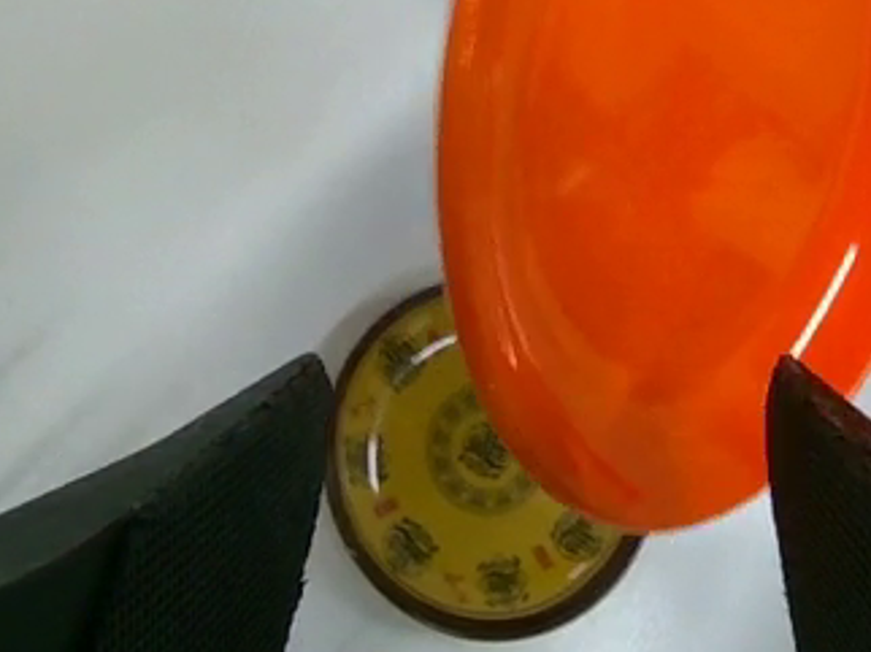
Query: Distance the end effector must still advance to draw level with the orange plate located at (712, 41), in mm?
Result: 67
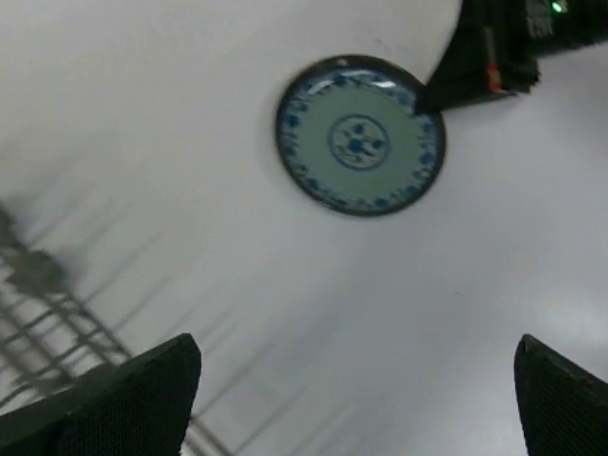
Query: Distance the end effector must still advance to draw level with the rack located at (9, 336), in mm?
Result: 133
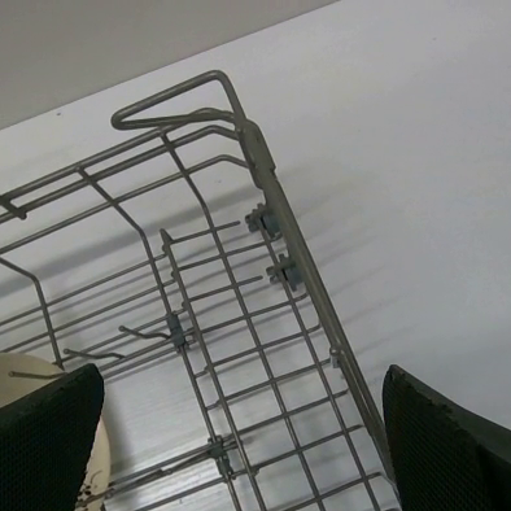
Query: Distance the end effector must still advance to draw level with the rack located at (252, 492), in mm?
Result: 79
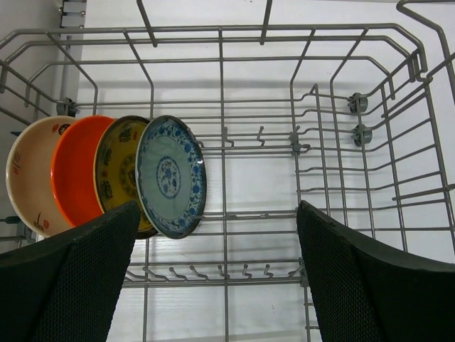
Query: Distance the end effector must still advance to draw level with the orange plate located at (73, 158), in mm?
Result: 124
